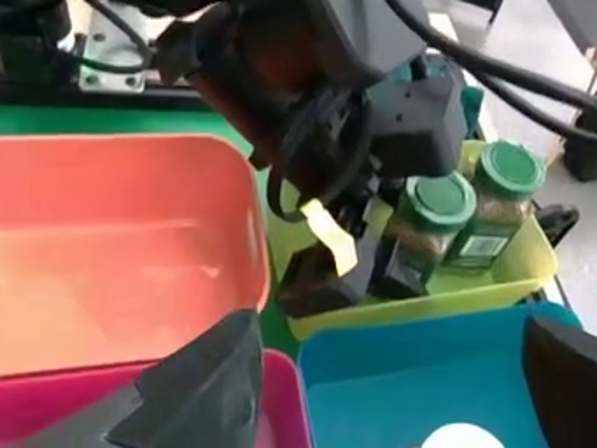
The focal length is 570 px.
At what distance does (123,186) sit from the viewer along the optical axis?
39.4 centimetres

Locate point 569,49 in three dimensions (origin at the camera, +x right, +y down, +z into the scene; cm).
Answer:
(110.1, -70.7, 222.5)

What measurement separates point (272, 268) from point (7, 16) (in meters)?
0.270

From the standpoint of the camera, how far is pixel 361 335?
32.8 cm

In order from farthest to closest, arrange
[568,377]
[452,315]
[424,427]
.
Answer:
[424,427] > [452,315] > [568,377]

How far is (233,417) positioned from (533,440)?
340 millimetres

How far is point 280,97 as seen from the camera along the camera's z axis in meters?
0.292

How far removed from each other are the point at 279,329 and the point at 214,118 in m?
0.210

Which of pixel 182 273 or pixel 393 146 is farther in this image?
pixel 182 273

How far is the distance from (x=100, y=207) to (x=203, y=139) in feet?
0.303

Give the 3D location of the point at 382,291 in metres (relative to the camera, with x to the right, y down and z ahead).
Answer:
(0.053, 0.042, 0.350)

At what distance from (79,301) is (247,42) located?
0.216m

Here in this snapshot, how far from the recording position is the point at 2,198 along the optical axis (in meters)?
0.386

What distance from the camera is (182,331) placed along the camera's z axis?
37.9 cm

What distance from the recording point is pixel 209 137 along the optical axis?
373 millimetres

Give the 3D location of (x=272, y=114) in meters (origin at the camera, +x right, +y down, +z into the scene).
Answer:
(-0.013, -0.057, 0.299)

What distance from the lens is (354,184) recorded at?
0.994 feet

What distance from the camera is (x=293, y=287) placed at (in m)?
0.309

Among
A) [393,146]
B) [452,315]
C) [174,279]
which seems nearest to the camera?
[393,146]

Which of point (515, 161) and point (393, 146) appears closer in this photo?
point (393, 146)

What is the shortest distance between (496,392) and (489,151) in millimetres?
165

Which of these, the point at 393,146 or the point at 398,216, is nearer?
the point at 393,146

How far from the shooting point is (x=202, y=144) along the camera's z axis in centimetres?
37.6
